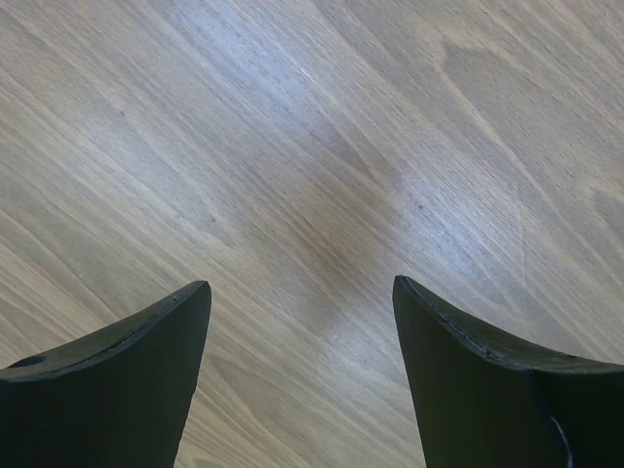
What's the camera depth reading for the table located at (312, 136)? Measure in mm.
Approximately 201 millimetres.
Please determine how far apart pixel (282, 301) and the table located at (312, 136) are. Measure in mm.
It comes to 93 millimetres.
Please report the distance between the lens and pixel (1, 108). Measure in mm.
Roughly 211 millimetres from the viewpoint.
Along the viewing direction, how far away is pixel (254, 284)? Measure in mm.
Roughly 221 millimetres from the viewpoint.
